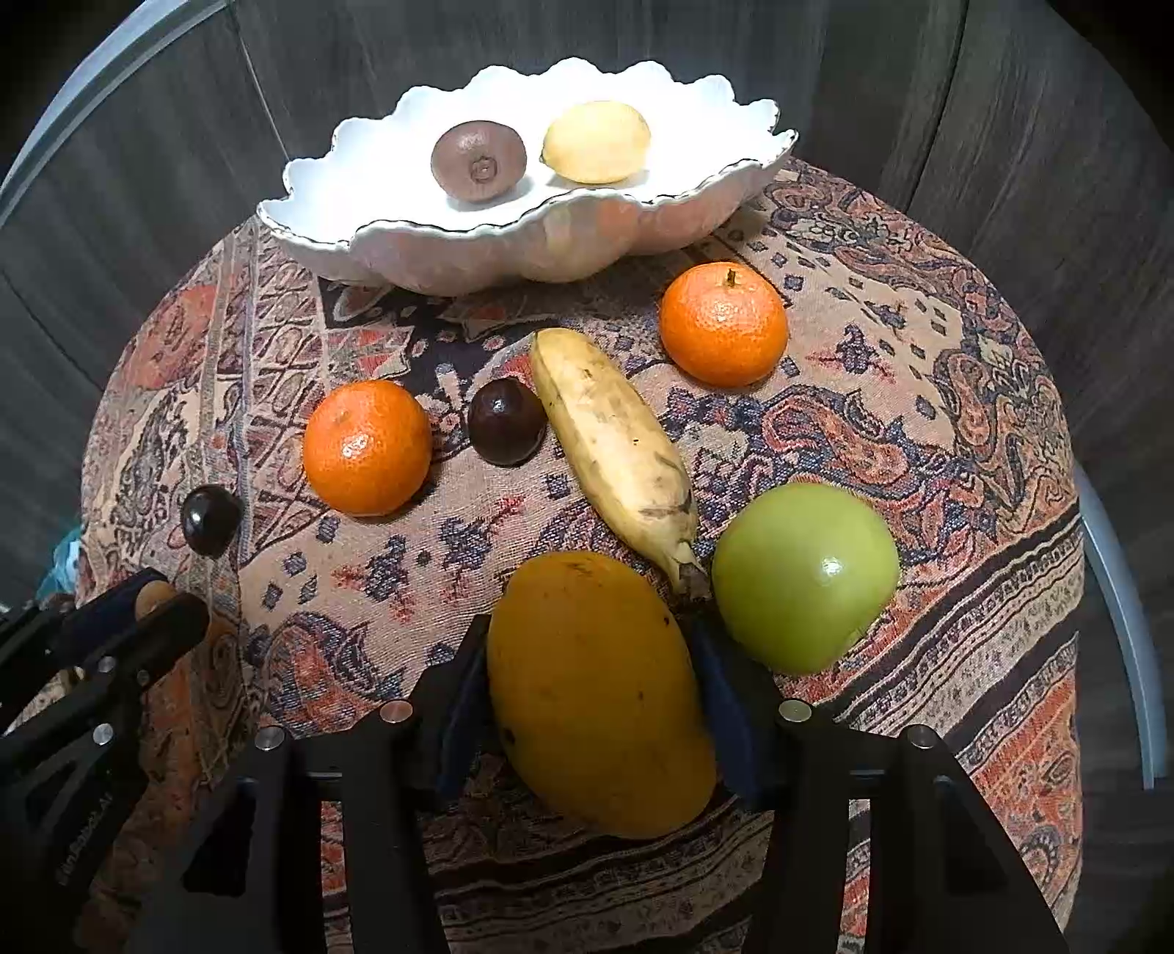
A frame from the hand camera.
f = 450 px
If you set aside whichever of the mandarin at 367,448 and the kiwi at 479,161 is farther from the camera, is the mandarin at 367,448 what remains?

Yes

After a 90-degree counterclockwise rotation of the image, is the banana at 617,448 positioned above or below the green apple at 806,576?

Below

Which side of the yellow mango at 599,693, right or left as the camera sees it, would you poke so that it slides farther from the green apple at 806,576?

Right

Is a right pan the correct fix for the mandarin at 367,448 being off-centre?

No

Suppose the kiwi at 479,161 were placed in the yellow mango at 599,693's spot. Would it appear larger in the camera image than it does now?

Yes

